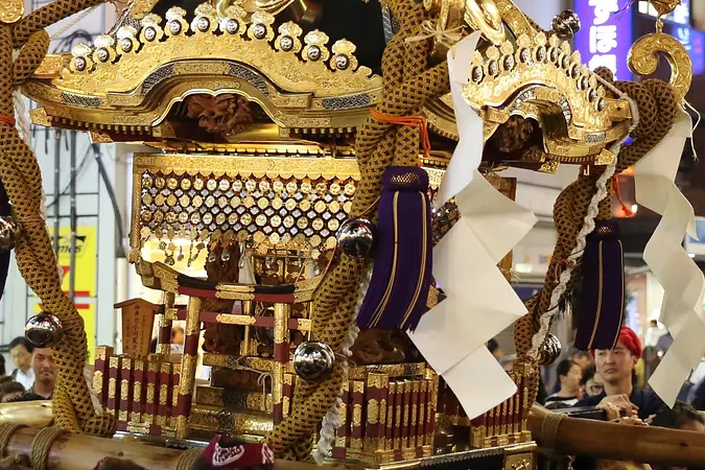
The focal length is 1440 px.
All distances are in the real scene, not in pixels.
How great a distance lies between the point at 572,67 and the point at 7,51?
193cm

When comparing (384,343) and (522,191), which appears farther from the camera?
(522,191)

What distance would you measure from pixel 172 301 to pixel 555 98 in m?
1.58

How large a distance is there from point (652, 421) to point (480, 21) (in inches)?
96.0

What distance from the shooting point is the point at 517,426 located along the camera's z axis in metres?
5.54

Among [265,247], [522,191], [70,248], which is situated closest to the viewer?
[265,247]

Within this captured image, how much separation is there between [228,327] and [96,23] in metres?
7.42

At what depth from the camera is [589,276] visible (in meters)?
5.82

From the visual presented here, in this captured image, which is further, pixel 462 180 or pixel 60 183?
pixel 60 183

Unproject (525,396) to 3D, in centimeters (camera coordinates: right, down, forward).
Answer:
(66, 61, 557)

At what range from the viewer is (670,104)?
5469 mm

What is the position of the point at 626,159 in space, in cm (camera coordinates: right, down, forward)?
(106, -30, 565)

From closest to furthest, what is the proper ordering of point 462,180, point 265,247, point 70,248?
point 462,180, point 265,247, point 70,248

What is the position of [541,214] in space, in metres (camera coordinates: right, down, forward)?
(2.16, -0.24, 16.67)

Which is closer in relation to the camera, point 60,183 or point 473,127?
point 473,127

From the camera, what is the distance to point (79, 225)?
505 inches

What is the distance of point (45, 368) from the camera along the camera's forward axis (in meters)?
7.25

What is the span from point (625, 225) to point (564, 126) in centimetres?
1368

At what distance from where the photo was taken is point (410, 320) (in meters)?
4.40

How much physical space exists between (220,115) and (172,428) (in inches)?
45.2

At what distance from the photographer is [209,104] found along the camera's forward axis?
5.16 m

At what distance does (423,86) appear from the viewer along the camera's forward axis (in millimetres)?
4173

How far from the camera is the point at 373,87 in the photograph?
430 cm
